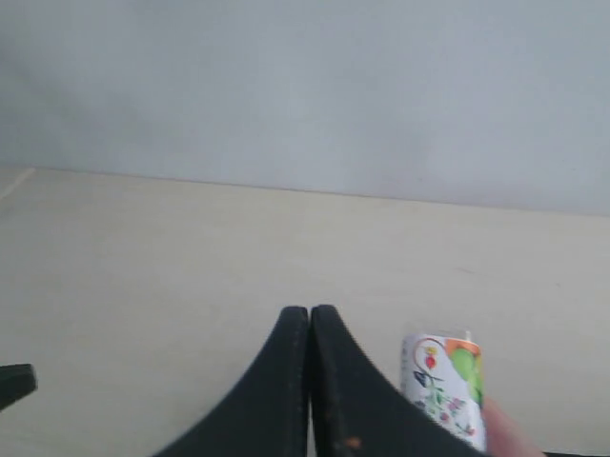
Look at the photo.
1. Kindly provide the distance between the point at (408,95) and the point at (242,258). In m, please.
0.353 m
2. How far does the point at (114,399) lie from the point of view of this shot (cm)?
60.2 cm
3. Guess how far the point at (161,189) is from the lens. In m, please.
0.923 m
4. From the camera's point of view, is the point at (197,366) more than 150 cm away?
No
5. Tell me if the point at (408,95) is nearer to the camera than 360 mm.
No
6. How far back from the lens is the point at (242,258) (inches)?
29.6 in
